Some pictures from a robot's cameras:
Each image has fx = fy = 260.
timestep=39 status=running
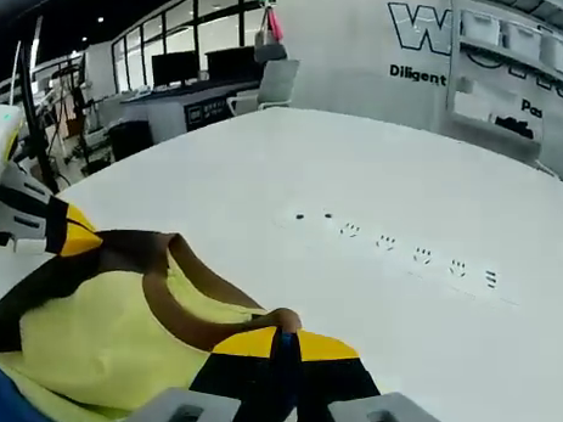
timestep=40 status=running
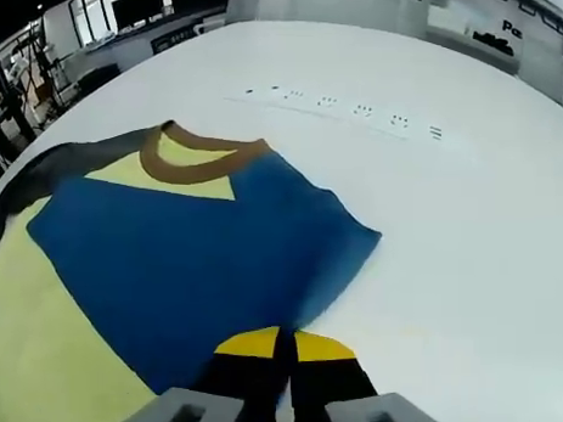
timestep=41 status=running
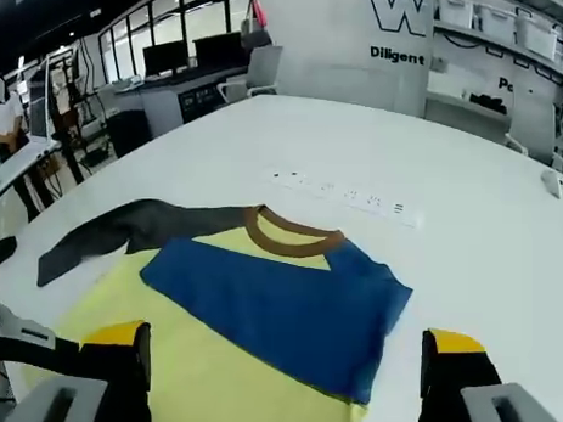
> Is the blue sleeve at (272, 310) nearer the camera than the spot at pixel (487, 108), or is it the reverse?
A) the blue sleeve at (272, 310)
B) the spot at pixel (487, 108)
A
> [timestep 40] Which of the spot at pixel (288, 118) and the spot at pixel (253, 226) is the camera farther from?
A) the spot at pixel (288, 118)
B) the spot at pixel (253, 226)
A
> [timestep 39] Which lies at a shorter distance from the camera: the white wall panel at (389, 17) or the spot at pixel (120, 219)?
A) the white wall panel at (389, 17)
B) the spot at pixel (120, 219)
B
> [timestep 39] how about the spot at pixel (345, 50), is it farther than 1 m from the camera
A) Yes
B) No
A
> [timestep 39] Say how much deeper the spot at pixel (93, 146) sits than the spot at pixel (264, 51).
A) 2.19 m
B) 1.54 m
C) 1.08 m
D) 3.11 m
C
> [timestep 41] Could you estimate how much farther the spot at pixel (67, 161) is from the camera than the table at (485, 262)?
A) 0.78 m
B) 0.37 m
B
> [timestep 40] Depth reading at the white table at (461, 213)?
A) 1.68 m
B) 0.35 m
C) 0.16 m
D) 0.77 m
C
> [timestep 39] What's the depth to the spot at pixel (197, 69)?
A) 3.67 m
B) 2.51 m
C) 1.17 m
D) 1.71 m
B
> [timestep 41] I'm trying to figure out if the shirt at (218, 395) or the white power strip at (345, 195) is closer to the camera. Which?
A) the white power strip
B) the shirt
B
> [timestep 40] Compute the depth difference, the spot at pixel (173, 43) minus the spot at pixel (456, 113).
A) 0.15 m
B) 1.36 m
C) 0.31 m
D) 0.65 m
B
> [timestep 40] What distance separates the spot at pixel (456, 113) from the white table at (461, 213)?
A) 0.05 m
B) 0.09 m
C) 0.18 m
C
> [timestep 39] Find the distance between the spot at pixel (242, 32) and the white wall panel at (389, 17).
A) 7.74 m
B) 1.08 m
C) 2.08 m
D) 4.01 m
C
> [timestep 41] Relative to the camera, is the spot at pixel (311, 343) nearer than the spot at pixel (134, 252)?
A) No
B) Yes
B
